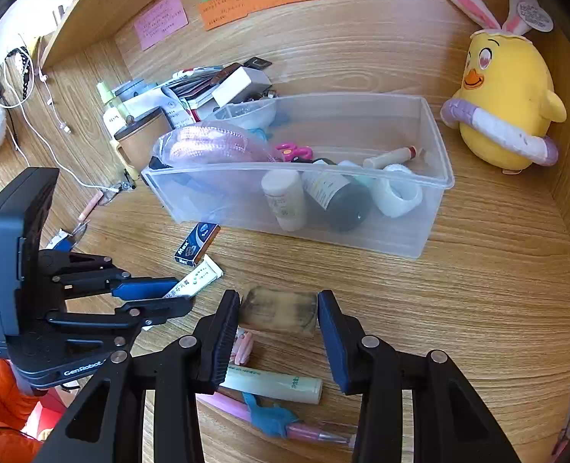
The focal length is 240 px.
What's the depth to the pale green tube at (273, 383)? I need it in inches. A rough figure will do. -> Around 4 in.
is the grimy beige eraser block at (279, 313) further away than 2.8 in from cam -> Yes.
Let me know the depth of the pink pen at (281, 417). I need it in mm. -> Around 98 mm.
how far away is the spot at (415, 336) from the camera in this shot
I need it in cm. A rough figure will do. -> Around 12 cm.
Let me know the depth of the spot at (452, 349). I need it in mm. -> Around 105 mm.
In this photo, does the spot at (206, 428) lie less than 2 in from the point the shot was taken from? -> No.
